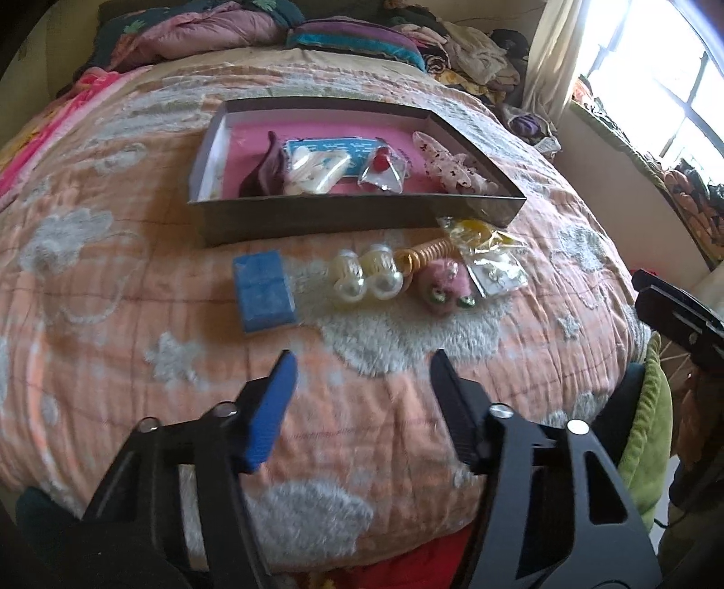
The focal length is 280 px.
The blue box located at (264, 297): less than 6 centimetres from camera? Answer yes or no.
no
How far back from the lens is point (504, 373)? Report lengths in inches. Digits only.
6.9
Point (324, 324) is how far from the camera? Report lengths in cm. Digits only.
16.8
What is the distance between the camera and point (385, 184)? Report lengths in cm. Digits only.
24.3
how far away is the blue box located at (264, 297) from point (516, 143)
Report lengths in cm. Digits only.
64.8
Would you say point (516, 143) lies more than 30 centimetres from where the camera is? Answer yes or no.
yes
